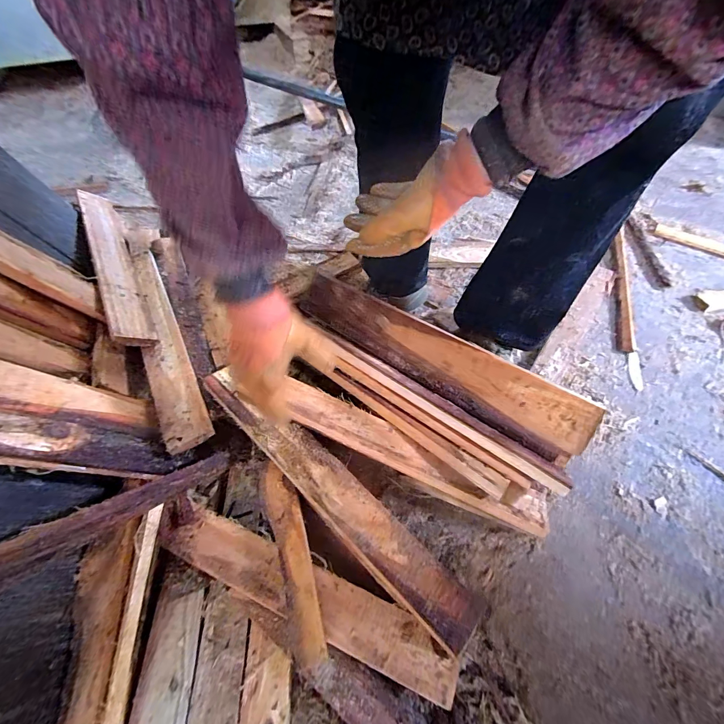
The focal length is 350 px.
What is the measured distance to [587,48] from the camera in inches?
9.91

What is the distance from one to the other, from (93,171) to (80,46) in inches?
45.75

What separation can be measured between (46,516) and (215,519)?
0.205 metres

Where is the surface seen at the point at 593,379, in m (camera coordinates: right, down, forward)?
(0.451, 0.034, 0.684)

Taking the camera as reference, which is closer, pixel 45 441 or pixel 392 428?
pixel 45 441

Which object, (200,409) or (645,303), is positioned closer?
(200,409)

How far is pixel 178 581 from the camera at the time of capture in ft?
1.500

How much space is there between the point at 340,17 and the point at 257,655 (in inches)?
29.17

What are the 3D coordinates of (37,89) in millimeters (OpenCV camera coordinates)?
(-1273, -1068, 1375)

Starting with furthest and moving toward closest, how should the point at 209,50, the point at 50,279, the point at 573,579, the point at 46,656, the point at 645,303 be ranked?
the point at 645,303, the point at 50,279, the point at 573,579, the point at 46,656, the point at 209,50

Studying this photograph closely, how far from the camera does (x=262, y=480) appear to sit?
1.628ft

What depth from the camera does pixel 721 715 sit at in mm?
440

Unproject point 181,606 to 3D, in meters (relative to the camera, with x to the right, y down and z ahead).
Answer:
(-0.227, 0.307, 0.440)

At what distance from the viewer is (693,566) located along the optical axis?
0.519m

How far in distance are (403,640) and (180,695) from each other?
25.5 centimetres

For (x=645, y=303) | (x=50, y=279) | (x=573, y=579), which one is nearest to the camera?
(x=573, y=579)

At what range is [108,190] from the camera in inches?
41.36

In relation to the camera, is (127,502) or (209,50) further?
(127,502)

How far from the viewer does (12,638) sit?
35.2cm

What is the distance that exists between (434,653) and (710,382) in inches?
28.93

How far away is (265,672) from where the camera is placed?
16.83 inches

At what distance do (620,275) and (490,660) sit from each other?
2.727 feet

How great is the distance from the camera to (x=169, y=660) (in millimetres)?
409
